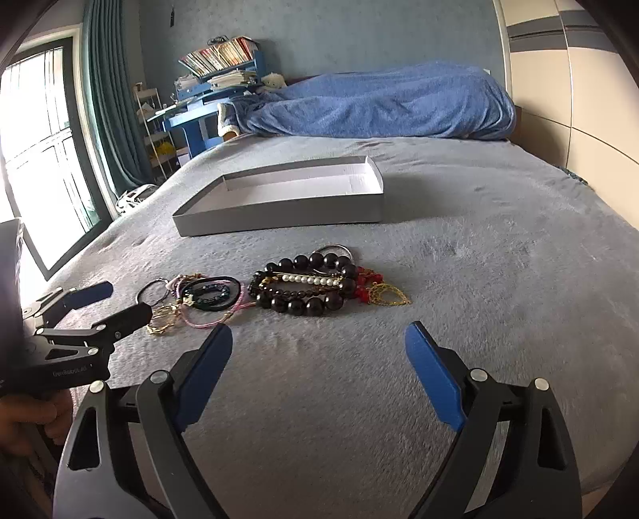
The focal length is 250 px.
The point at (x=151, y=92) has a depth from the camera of 1.462m.
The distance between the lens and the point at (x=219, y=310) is 0.198m.
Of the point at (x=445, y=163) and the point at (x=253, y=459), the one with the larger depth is the point at (x=445, y=163).
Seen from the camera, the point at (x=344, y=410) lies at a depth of 0.119m.
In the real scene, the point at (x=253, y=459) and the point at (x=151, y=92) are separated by 2.615m, point to point.
